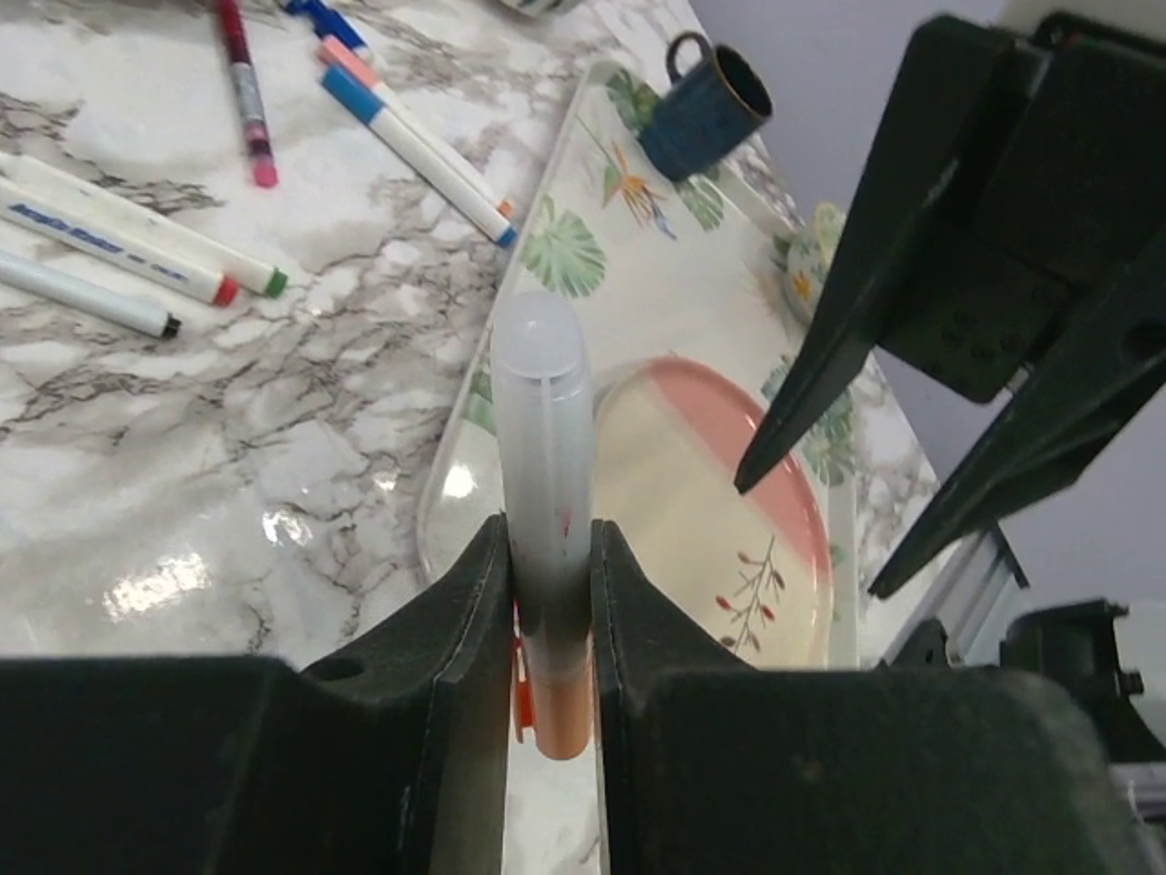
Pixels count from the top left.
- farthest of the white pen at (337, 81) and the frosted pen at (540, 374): white pen
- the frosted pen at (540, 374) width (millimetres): 13
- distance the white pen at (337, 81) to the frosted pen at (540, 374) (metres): 0.33
